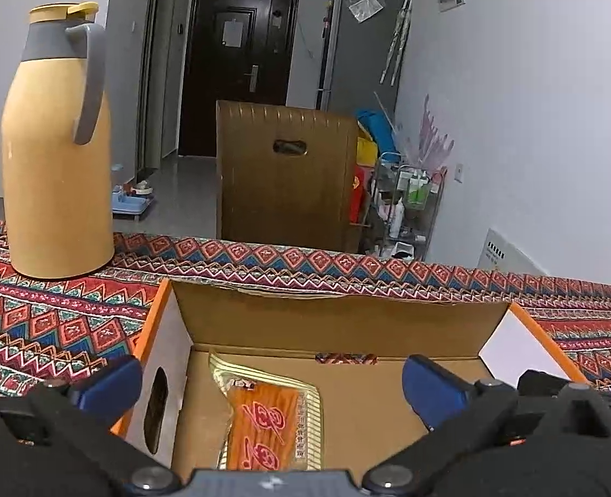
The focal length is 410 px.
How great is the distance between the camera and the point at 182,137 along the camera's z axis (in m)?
4.373

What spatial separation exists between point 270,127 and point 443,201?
3.886 feet

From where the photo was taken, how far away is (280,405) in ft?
0.878

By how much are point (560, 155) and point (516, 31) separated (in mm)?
579

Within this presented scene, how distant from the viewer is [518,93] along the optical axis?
129.3 centimetres

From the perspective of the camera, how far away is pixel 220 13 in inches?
153.58

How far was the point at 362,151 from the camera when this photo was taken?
246.9cm

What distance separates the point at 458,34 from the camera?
1776 mm

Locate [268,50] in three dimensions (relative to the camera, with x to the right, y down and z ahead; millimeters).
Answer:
(-377, -2184, 4126)

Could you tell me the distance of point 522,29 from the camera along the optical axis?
1224mm

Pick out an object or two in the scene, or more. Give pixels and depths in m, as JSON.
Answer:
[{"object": "corrugated cardboard box", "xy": [334, 324], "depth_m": 0.343}]

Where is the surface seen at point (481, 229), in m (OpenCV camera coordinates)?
(0.708, -0.078, 1.538)

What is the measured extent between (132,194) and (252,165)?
1.850 meters

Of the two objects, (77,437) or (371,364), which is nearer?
(77,437)

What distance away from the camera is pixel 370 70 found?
2670 mm

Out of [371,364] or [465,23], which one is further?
[465,23]

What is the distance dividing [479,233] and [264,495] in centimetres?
165.3

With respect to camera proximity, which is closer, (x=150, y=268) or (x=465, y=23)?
(x=150, y=268)
